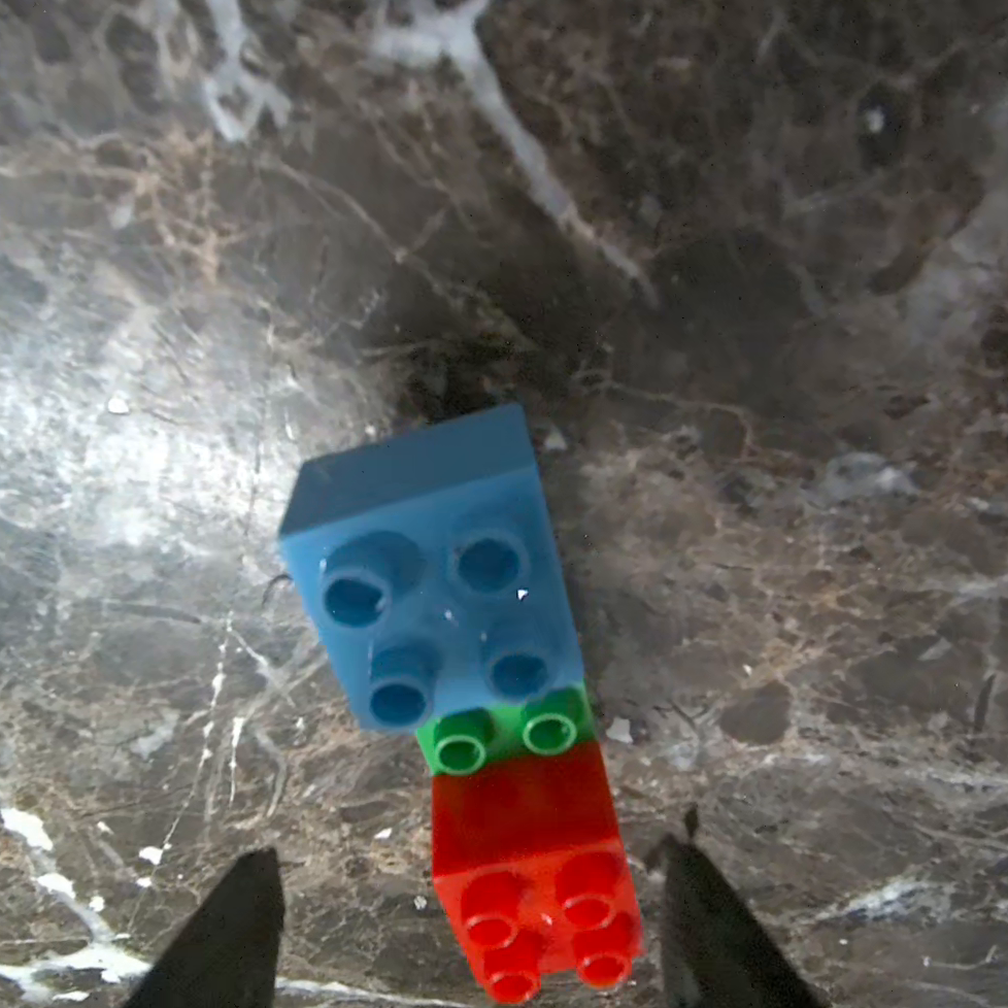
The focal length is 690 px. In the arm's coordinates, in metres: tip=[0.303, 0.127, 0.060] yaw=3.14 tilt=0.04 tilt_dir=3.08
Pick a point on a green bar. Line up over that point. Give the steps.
Green bar: at (506, 731)
Where the gripper would land: (455, 732)
Gap right in the picture: about 0.009 m
Gap up in the picture: about -0.001 m
Picture right, in the arm's axes = (cos(yaw), sin(yaw)) = (cos(3.14), sin(3.14)) = (-1.000, 0.002)
Picture up, in the arm's axes = (-sin(yaw), cos(yaw)) = (-0.002, -1.000)
Move = gap right * picture right + gap up * picture up = 0.009 * (-1.000, 0.002) + (-0.001) * (-0.002, -1.000) = (-0.009, 0.001) m
New position = tip + move = (0.303, 0.127) + (-0.009, 0.001) = (0.294, 0.128) m
Distance to move = sqrt((-0.009)^2 + 0.001^2) = 0.009 m
Already lined up (within 0.02 m)? 0.009 < 0.02, so yes
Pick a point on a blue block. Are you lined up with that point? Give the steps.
Blue block: at (474, 668)
Where the gripper would land: (455, 732)
Gap right in the picture: about 0.002 m
Gap up in the picture: about 0.029 m
Picture right, in the arm's axes = (cos(yaw), sin(yaw)) = (cos(3.14), sin(3.14)) = (-1.000, 0.002)
Picture up, in the arm's axes = (-sin(yaw), cos(yaw)) = (-0.002, -1.000)
Move = gap right * picture right + gap up * picture up = 0.002 * (-1.000, 0.002) + 0.029 * (-0.002, -1.000) = (-0.002, -0.029) m
New position = tip + move = (0.303, 0.127) + (-0.002, -0.029) = (0.301, 0.098) m
Distance to move = sqrt((-0.002)^2 + (-0.029)^2) = 0.029 m
Lined up (within 0.02 m)? 0.029 >= 0.02, so no
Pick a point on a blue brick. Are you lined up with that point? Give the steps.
Blue brick: at (432, 574)
Where the gripper would land: (455, 732)
Gap right in the picture: about -0.004 m
Gap up in the picture: about 0.042 m
Picture right, in the arm's axes = (cos(yaw), sin(yaw)) = (cos(3.14), sin(3.14)) = (-1.000, 0.002)
Picture up, in the arm's axes = (-sin(yaw), cos(yaw)) = (-0.002, -1.000)
Move = gap right * picture right + gap up * picture up = -0.004 * (-1.000, 0.002) + 0.042 * (-0.002, -1.000) = (0.004, -0.042) m
New position = tip + move = (0.303, 0.127) + (0.004, -0.042) = (0.307, 0.085) m
Distance to move = sqrt(0.004^2 + (-0.042)^2) = 0.042 m
Lined up (within 0.02 m)? 0.042 >= 0.02, so no
